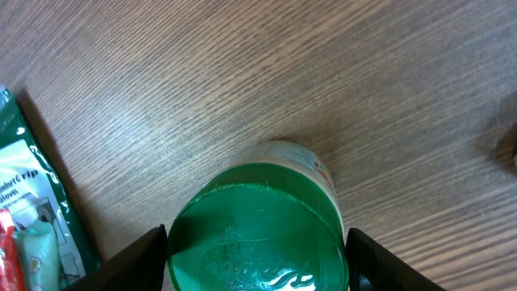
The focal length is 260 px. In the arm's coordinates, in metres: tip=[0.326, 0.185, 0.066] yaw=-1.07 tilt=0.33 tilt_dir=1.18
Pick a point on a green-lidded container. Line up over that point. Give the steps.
Green-lidded container: at (255, 234)
Spot straight below the gripper: (255, 241)
Gap right in the image ~ 0.002 m
Gap up in the image ~ 0.008 m
Image right, in the arm's axes = (cos(yaw), sin(yaw)) = (cos(-1.07), sin(-1.07)) = (0.480, -0.877)
Image up, in the arm's axes = (-sin(yaw), cos(yaw)) = (0.877, 0.480)
Move = gap right * image right + gap up * image up = 0.002 * (0.480, -0.877) + 0.008 * (0.877, 0.480) = (0.008, 0.002) m
Goal = tip + move = (0.326, 0.185) + (0.008, 0.002) = (0.334, 0.187) m
Distance to move = sqrt(0.008**2 + 0.002**2) = 0.008 m
Lined up to begin with (within 0.02 m)? 0.008 < 0.02, so yes
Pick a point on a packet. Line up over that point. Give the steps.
Packet: at (35, 199)
Spot straight below the gripper: (255, 241)
Gap right in the image ~ -0.189 m
Gap up in the image ~ -0.027 m (as if seen from straight overhead; perspective puts the point's pixel above the landing spot)
Image right, in the arm's axes = (cos(yaw), sin(yaw)) = (cos(-1.07), sin(-1.07)) = (0.480, -0.877)
Image up, in the arm's axes = (-sin(yaw), cos(yaw)) = (0.877, 0.480)
Move = gap right * image right + gap up * image up = -0.189 * (0.480, -0.877) + (-0.027) * (0.877, 0.480) = (-0.114, 0.153) m
Goal = tip + move = (0.326, 0.185) + (-0.114, 0.153) = (0.212, 0.338) m
Distance to move = sqrt((-0.114)**2 + 0.153**2) = 0.191 m
Lined up to begin with (within 0.02 m)? 0.191 >= 0.02, so no
